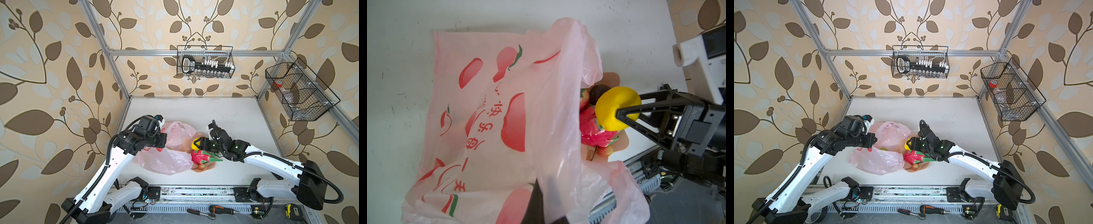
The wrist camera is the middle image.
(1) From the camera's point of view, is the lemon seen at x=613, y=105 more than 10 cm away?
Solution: yes
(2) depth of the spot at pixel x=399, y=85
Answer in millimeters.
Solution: 260 mm
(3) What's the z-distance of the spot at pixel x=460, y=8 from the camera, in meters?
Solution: 0.308 m
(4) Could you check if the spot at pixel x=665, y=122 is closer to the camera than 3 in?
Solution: no
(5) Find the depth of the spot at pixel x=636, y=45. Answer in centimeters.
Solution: 48.4 cm
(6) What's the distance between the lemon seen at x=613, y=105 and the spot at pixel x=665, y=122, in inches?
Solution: 2.8 in
